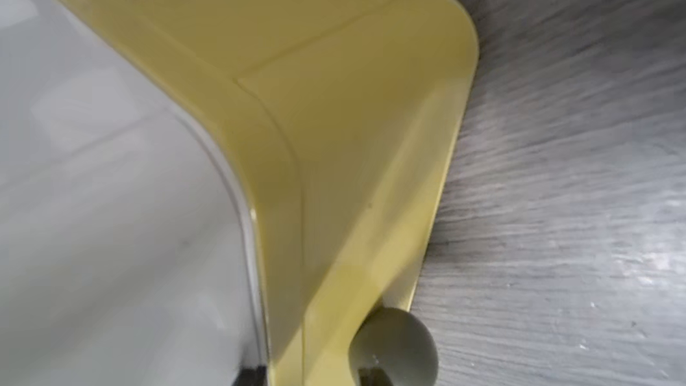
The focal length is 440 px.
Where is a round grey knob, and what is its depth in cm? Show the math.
Position in the image: (395, 357)
Edge pixels: (360, 327), (436, 379)
Apparent size = √((436 - 360)² + (379 - 327)²) = 92 px
Real size ≈ 2.6 cm
Depth = focal length × real size / apparent size = 440 × 2.6 / 92 = 12.4 cm
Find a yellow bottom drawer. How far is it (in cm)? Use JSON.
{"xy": [326, 84], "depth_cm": 8.0}
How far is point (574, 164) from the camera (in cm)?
10.4
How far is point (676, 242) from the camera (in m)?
0.095
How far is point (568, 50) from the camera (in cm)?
9.5
